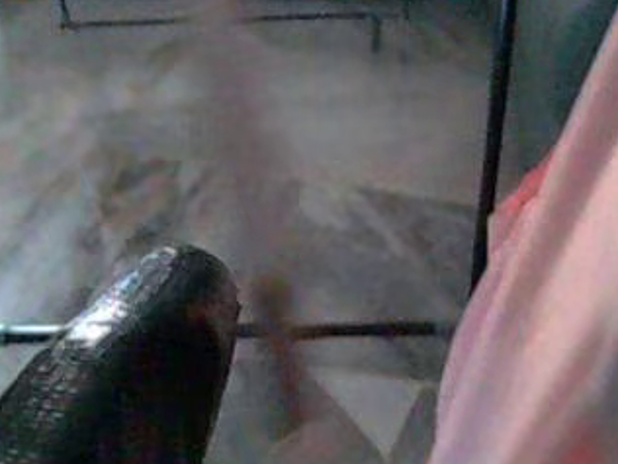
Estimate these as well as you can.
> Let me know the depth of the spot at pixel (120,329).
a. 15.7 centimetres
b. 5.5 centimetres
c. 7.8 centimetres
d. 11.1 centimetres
c
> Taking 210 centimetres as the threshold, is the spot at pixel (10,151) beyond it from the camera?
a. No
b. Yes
a
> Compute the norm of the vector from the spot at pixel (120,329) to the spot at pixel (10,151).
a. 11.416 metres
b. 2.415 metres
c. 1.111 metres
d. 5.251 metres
c
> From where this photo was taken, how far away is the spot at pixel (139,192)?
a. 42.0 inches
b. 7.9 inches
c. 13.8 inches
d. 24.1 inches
a
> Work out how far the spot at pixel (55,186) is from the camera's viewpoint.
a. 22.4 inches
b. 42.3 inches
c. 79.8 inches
b
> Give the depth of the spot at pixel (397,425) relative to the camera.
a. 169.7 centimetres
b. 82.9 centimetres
b
